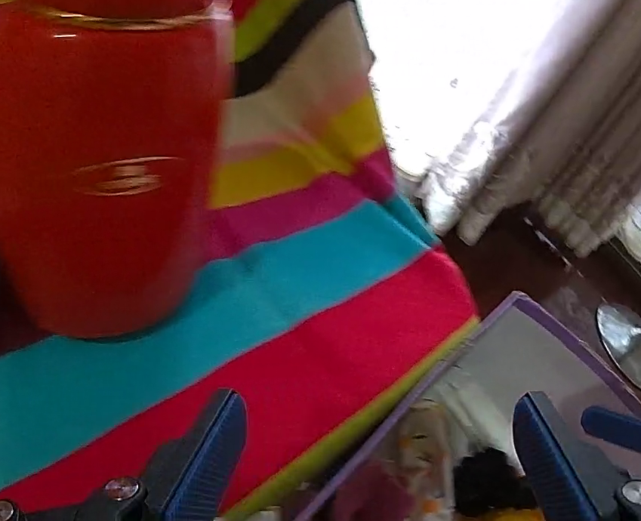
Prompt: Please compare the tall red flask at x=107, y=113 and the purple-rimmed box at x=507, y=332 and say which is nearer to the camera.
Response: The tall red flask

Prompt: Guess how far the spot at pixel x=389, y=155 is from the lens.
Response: 411 millimetres

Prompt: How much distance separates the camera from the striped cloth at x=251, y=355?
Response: 266 millimetres

